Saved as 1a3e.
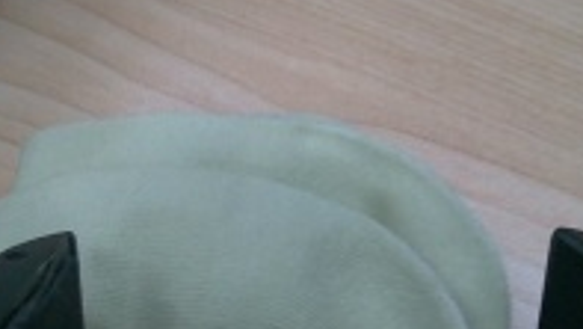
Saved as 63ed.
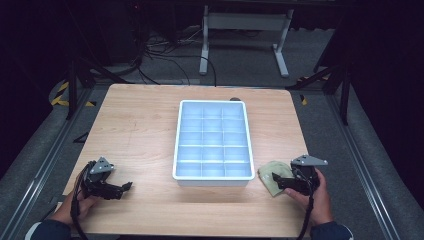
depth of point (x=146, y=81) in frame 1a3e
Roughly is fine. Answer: 16cm
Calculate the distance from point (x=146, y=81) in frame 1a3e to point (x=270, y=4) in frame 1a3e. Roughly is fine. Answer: 4cm
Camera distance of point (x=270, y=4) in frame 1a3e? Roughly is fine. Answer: 18cm
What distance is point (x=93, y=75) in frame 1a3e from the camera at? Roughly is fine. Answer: 16cm
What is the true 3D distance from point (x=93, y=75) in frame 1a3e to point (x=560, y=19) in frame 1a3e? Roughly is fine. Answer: 12cm
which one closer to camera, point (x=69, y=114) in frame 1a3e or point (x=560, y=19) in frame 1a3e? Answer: Point (x=69, y=114) in frame 1a3e
